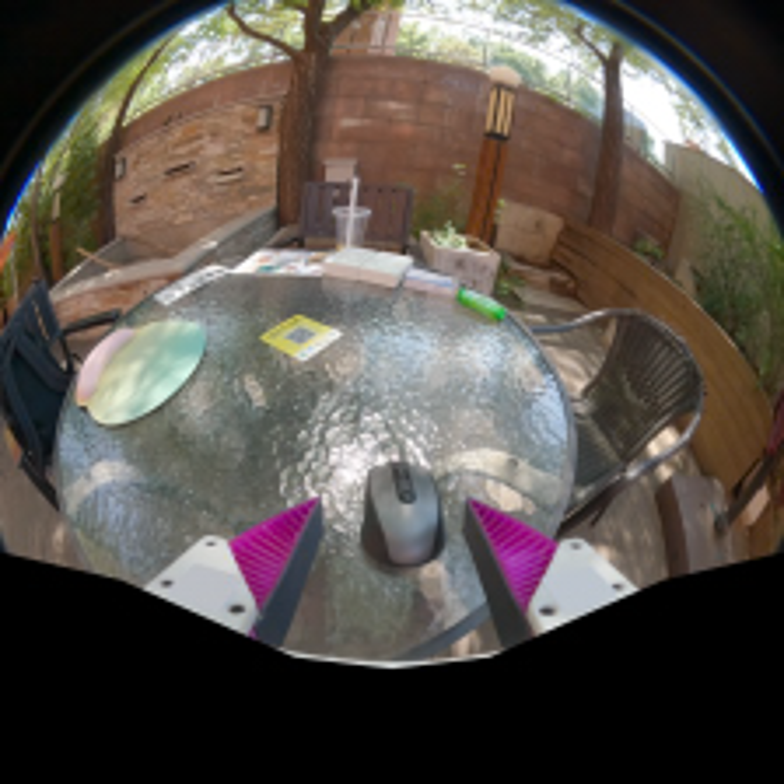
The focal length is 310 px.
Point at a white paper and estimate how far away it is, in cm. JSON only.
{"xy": [365, 267], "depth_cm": 54.9}
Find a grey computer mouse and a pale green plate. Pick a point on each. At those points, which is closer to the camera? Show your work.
Grey computer mouse: pixel (404, 512), depth: about 20.1 cm
Pale green plate: pixel (145, 369), depth: about 31.6 cm
Compare the depths: 20.1 < 31.6
Closer: grey computer mouse
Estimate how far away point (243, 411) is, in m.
0.296
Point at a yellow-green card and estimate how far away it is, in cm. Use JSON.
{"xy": [302, 337], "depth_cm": 40.3}
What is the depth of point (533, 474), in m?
0.283
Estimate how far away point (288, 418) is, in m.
0.298
